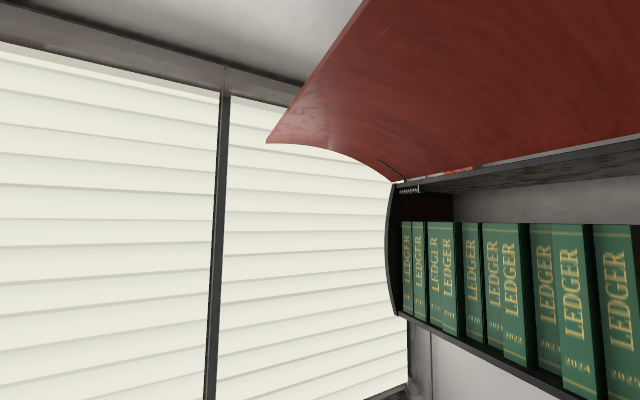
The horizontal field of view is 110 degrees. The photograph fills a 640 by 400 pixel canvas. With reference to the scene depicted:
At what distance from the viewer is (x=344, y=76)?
1.043 feet

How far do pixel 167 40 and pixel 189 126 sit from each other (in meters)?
0.224

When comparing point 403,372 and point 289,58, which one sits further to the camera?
point 403,372

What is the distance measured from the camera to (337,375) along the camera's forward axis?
83.8cm

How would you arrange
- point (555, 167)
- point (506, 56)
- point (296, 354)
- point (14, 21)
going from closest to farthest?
point (506, 56) < point (555, 167) < point (14, 21) < point (296, 354)

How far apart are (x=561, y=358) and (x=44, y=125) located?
1190 mm

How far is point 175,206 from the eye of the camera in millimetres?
656

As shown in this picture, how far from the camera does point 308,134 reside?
548mm

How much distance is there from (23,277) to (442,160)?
1.018 m

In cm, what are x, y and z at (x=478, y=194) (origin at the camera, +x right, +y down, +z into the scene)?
(55.0, -1.9, 78.3)

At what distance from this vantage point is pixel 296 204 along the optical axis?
32.19 inches

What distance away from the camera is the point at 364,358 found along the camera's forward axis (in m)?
0.894

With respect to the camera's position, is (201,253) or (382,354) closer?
(201,253)

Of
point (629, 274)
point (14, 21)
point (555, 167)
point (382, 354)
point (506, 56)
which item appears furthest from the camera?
point (382, 354)

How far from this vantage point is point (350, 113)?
1.446ft

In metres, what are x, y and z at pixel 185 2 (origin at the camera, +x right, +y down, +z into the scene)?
(-0.302, -0.443, 0.506)

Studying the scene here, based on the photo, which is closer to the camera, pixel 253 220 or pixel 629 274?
pixel 629 274

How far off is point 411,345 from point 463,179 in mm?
835

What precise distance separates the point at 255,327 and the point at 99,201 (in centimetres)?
56.3

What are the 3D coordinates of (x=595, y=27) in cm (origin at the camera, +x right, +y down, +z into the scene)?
(28.2, -17.6, 23.1)

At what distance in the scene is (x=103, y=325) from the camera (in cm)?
57.0

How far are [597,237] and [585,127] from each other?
0.182m

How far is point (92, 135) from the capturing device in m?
0.588
